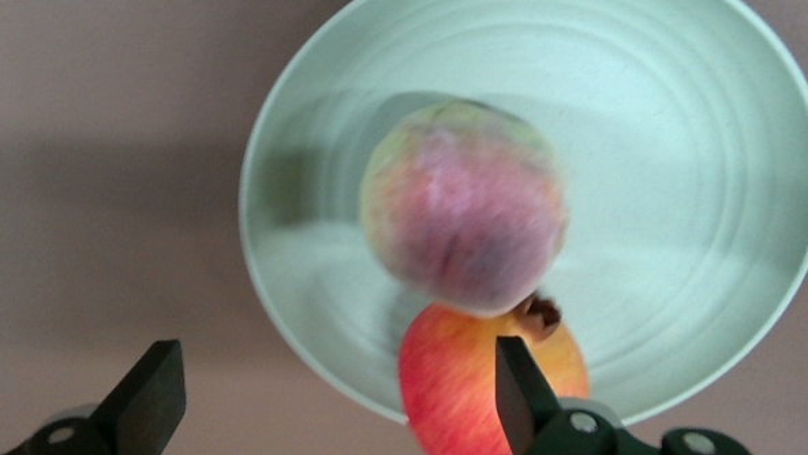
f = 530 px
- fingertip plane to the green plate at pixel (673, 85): 2 inches.
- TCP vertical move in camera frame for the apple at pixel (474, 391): Down.
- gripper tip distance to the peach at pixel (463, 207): 2 inches.
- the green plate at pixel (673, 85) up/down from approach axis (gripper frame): Up by 3 inches.
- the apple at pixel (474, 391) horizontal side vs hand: Right.
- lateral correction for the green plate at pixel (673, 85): Right.
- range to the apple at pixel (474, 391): 8 inches.
